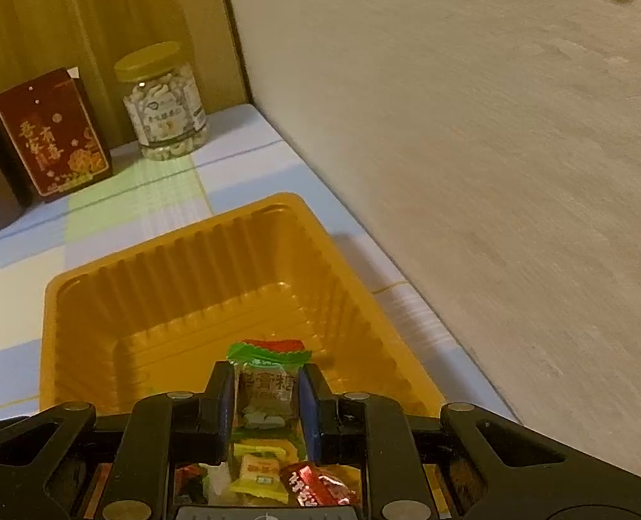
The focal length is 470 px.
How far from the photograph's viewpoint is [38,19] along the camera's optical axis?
497 mm

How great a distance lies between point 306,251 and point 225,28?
0.445m

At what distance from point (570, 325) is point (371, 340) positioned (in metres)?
0.110

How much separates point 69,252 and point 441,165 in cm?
40.3

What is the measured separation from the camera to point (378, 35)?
28.1 cm

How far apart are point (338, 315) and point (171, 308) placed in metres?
0.146

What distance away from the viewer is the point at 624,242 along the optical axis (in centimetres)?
15.8

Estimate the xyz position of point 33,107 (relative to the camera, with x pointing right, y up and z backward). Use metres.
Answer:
(-0.344, 0.189, -0.484)

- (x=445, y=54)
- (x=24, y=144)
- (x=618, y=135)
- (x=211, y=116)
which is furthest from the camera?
(x=211, y=116)

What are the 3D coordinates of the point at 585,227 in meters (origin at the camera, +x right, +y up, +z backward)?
(0.111, 0.013, -0.178)

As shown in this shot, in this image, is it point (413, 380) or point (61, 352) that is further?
point (61, 352)

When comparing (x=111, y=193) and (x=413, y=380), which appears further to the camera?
(x=111, y=193)

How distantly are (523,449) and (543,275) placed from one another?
159mm

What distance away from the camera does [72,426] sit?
75 millimetres

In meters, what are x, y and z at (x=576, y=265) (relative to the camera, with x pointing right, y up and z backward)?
(0.114, -0.002, -0.190)

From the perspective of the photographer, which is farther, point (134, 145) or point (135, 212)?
point (134, 145)

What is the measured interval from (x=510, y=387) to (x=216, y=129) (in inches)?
20.51

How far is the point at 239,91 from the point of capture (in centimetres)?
68.3

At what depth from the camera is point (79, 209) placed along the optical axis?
1.769 ft

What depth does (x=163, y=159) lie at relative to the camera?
591 millimetres

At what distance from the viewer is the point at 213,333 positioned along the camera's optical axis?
35.9 centimetres

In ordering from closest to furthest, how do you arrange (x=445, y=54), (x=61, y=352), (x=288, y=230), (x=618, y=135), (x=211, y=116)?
(x=618, y=135), (x=445, y=54), (x=61, y=352), (x=288, y=230), (x=211, y=116)

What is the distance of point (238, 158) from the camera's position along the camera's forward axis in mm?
566
